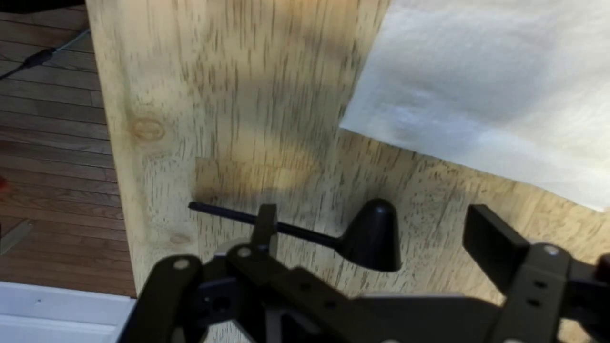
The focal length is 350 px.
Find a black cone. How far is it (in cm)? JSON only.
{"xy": [367, 244], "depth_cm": 17.7}
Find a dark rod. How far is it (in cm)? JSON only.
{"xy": [299, 232], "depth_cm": 18.7}
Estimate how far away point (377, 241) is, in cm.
17.6
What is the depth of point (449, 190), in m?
0.18
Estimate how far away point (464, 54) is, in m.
0.14
